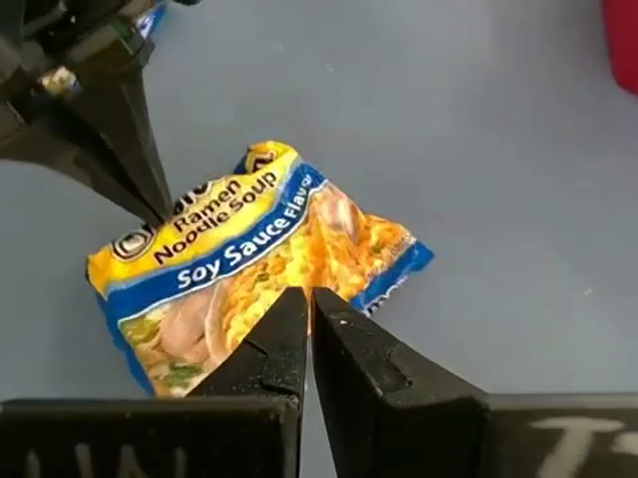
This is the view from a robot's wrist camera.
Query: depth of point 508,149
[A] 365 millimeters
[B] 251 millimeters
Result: B
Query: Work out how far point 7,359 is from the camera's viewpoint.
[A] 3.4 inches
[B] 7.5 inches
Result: B
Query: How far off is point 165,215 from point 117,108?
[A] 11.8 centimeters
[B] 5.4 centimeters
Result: B
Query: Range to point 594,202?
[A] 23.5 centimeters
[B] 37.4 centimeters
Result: A
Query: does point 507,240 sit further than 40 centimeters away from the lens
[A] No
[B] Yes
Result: A
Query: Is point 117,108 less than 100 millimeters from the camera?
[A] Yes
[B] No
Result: B
